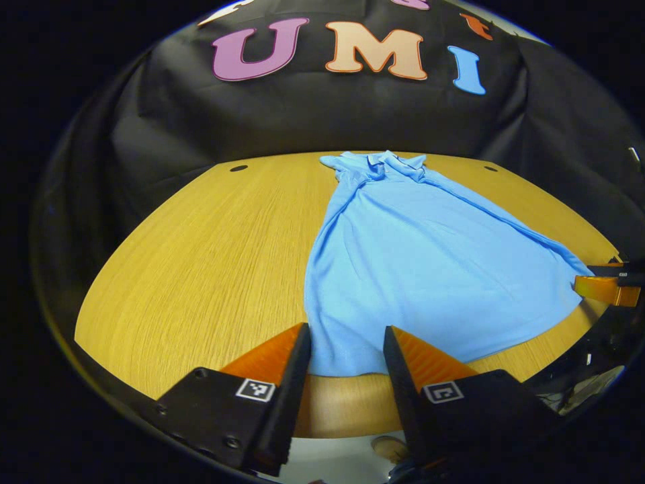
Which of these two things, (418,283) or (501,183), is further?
(501,183)

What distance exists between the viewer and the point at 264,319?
0.16 m

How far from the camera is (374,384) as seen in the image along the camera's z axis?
10.7 cm

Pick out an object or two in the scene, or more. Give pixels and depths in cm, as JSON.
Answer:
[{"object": "wooden table", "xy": [203, 269], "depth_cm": 21.0}, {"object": "shirt", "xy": [431, 269], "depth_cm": 18.5}]

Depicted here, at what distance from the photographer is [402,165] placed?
16.71 inches

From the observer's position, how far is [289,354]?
10.2 cm

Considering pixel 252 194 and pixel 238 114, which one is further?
pixel 238 114

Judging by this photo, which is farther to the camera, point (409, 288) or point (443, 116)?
point (443, 116)

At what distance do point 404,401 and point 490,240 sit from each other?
250 millimetres

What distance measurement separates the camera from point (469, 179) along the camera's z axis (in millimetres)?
418

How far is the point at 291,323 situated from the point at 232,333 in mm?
50

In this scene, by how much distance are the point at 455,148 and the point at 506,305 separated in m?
0.75

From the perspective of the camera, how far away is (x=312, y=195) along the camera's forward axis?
0.34 meters

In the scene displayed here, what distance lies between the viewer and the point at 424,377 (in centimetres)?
7.2

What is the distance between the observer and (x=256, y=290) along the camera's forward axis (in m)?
0.18

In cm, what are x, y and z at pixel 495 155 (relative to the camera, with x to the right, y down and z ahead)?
(72.0, -43.2, 62.0)

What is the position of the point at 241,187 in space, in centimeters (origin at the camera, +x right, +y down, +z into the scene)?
(-17.1, -12.8, 41.1)
